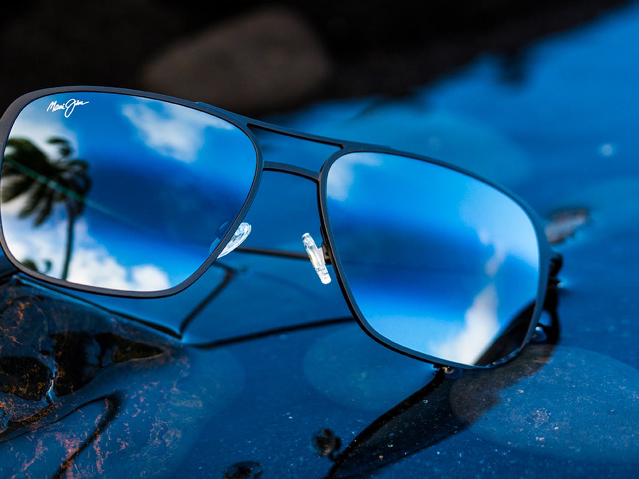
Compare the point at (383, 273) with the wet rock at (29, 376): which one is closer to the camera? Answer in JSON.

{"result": "wet rock at (29, 376)"}

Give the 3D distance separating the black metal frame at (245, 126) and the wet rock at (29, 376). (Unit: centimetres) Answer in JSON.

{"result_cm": 6.6}

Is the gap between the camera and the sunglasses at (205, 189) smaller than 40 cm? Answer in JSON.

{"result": true}

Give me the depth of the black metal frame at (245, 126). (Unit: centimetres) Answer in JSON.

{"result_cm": 19.3}

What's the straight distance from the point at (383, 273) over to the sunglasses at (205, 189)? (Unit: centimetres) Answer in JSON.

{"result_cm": 4.3}

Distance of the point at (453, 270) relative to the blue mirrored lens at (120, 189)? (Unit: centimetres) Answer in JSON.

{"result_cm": 7.6}

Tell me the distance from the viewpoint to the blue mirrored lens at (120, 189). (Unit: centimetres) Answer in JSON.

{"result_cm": 20.6}

